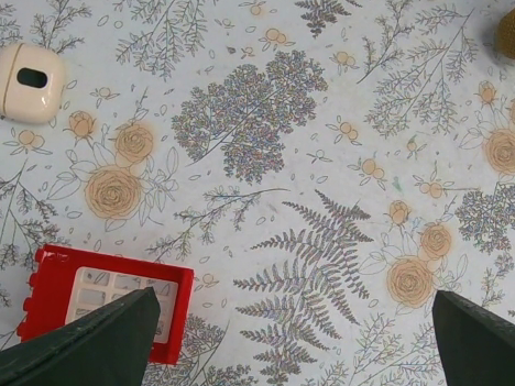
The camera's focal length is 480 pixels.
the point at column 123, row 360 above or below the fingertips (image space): Below.
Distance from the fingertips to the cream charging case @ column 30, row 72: 28.2 cm.
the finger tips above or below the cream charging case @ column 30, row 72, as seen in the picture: Below.
